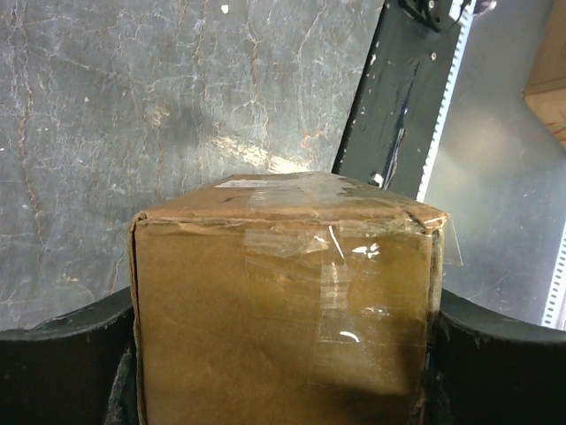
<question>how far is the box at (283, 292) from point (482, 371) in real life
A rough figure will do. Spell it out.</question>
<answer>four centimetres</answer>
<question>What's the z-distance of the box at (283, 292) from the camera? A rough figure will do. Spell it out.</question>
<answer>eight centimetres</answer>
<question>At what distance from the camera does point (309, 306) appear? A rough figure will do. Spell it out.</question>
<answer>eight centimetres</answer>
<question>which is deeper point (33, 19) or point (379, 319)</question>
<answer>point (33, 19)</answer>
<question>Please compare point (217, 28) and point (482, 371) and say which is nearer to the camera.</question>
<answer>point (482, 371)</answer>
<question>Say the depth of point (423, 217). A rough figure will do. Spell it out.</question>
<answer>eight centimetres</answer>
